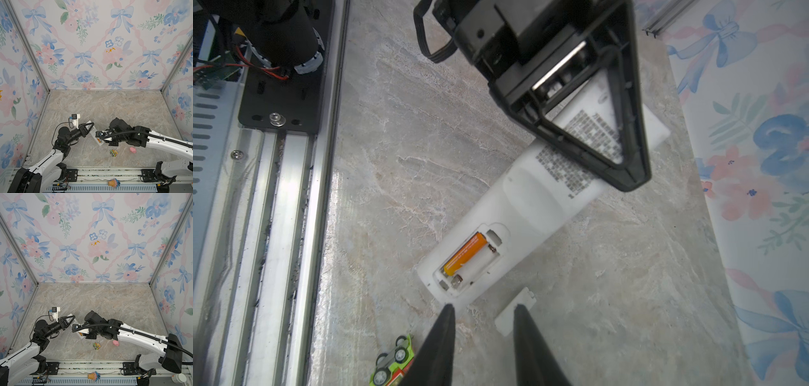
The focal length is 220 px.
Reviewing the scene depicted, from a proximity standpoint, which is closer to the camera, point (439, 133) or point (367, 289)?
point (367, 289)

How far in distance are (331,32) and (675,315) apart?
2.226 feet

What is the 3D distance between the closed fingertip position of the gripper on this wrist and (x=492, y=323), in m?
0.209

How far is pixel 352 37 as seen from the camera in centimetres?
30.1

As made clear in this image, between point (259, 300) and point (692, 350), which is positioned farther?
point (692, 350)

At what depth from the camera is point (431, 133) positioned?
12.03 inches

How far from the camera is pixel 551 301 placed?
0.307 metres

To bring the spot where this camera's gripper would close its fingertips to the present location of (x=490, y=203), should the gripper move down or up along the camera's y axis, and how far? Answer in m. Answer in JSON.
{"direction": "up", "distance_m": 0.044}

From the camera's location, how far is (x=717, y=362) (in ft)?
1.253

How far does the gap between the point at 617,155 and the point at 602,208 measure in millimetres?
293

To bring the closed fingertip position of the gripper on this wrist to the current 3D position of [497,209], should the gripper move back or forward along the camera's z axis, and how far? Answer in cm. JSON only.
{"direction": "forward", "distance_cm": 4.6}

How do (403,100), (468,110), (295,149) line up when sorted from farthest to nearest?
(468,110)
(403,100)
(295,149)

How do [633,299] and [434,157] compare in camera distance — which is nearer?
[434,157]

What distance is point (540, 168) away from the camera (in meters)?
0.128

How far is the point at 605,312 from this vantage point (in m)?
0.331

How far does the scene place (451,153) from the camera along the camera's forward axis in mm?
308

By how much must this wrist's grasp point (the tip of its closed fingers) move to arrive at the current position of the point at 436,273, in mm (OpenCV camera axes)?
(-35, 5, 67)

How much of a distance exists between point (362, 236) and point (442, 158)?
13.4 centimetres

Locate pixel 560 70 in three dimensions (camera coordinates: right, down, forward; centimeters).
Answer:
(3.6, -5.4, 10.2)

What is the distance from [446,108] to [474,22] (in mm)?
250

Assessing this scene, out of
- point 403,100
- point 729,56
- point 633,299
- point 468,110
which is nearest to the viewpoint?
point 403,100

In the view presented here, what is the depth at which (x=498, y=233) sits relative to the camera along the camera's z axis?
0.469 ft

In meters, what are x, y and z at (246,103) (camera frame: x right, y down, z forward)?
(-0.261, -0.092, 0.236)

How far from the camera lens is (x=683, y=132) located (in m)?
0.502

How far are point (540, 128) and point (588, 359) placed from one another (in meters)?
0.339

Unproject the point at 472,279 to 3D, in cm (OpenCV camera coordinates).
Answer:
(-0.9, 5.8, 15.6)

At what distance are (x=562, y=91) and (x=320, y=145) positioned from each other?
0.912 ft
